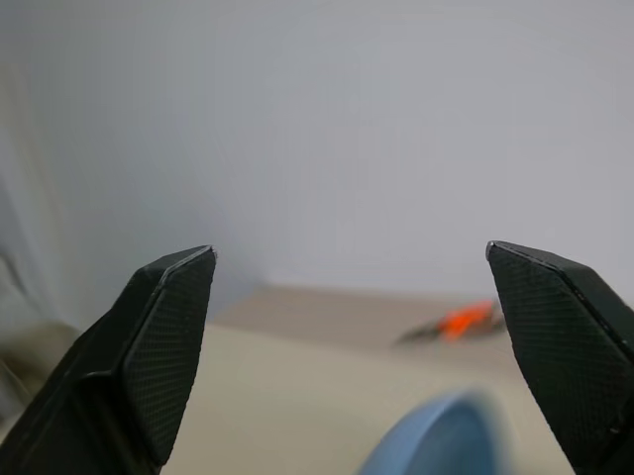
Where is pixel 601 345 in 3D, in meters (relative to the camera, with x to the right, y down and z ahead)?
(0.047, 0.018, 0.062)

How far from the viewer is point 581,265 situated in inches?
2.91

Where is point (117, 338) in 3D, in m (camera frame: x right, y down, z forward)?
(-0.030, 0.016, 0.060)

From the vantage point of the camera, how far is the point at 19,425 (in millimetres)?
51

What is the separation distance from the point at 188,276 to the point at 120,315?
2.0 centimetres

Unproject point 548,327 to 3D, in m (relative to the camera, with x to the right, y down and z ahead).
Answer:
(0.046, 0.018, 0.076)

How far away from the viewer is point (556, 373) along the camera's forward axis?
0.074 meters

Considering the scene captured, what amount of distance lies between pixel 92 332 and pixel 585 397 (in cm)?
8.3

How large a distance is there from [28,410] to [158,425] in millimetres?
20

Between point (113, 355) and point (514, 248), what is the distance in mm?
84

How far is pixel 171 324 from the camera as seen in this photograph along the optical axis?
2.85 inches

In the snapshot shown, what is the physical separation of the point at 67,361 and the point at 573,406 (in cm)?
8.5

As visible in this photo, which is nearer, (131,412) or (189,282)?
(131,412)

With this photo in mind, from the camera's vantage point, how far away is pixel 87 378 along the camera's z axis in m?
0.055

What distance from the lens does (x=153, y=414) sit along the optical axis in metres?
0.064

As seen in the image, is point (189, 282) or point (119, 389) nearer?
point (119, 389)

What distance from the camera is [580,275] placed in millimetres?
71

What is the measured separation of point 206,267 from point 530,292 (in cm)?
7.3

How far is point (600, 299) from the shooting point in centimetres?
6.6

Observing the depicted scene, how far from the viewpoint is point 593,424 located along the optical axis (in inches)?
2.53
